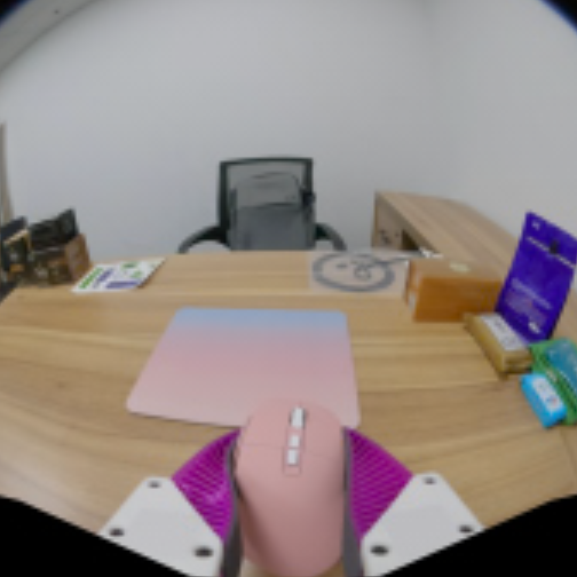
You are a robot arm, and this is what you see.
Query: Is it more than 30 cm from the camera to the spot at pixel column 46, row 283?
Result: Yes
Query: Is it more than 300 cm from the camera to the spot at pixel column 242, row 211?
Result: No
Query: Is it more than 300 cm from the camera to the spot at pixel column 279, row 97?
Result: No
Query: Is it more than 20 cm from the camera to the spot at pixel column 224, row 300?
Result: Yes
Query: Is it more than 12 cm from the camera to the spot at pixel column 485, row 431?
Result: Yes
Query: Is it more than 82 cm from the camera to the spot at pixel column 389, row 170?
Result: Yes
